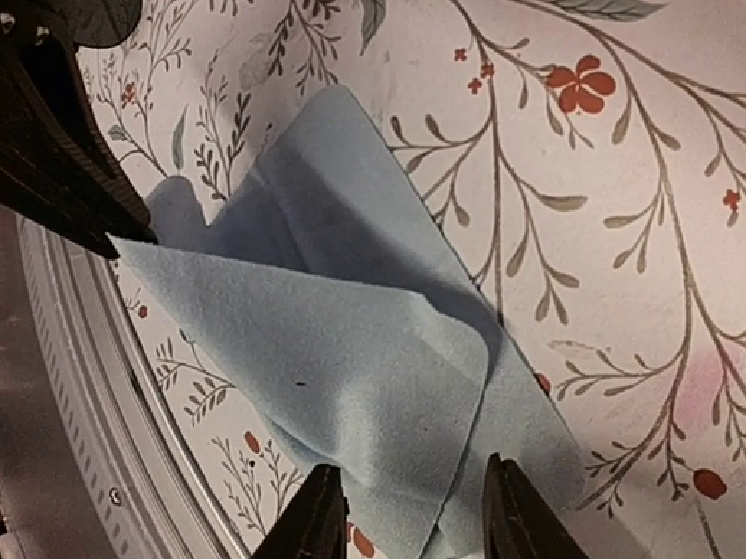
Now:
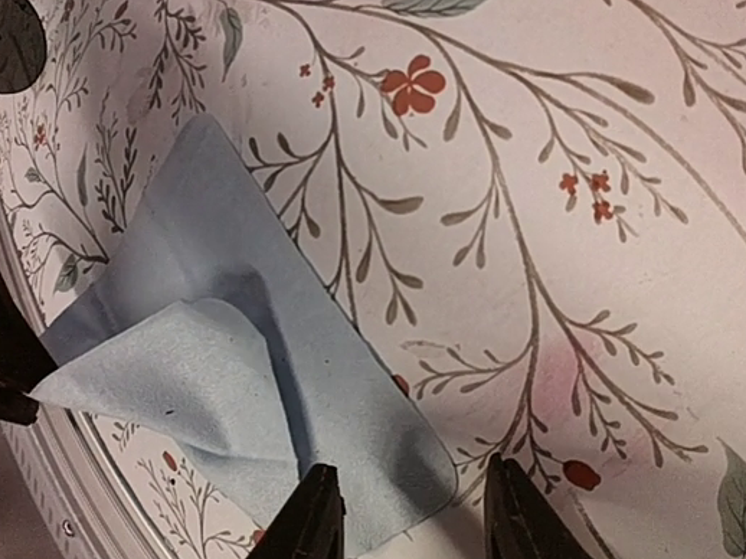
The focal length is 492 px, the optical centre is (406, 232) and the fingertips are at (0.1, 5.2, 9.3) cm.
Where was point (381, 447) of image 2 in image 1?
[511, 445]
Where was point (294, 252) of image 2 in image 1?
[438, 239]
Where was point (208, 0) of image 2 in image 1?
out of view
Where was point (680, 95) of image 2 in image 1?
out of view
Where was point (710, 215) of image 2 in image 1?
out of view
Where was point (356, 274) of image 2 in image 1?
[507, 267]
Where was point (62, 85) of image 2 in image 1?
[159, 45]
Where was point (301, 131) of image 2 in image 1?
[454, 116]
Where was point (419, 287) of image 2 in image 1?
[575, 287]
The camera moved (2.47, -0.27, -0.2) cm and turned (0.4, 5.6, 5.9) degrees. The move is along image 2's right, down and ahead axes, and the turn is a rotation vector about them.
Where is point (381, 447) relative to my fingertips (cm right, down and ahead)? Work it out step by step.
In image 1: (511, 445)
Lens distortion: too large to triangulate
Estimated depth ≈ 10.8 cm
Right of the camera ≈ -0.6 cm
Down from the camera ≈ 5.0 cm
Offset = (right, down, depth) - fingertips = (-0.6, 5.0, 10.8) - (0.1, 5.2, 9.3) = (-0.7, -0.2, 1.5) cm
Between the fingers? maybe
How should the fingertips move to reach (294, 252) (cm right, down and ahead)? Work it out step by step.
In image 1: (438, 239)
Lens distortion: small
With the camera's turn undone = (438, 239) rotated by (-0.4, -5.6, -5.9) degrees = (391, 242)
Shift in x = 391 - 294 = 97 px
Pixels from centre = 391 - 406 = -15 px
Depth = (focal length * move right - pixels from centre * move ahead) / shift = (492 * 2.47 - (-15) * (-0.2)) / 97 = (1215.24 - 3) / 97 = 1212.24 / 97 = 12.5 cm
Right of the camera = (x - centre x) * depth / focal length = (294 - 406) * 12.5 / 492 = -2.8 cm
Down from the camera = (y - centre y) * depth / focal length = (252 - 232) * 12.5 / 492 = 0.5 cm
Offset = (right, down, depth) - fingertips = (-2.8, 0.5, 12.5) - (0.1, 5.2, 9.3) = (-2.9, -4.7, 3.2) cm
Between the fingers? no
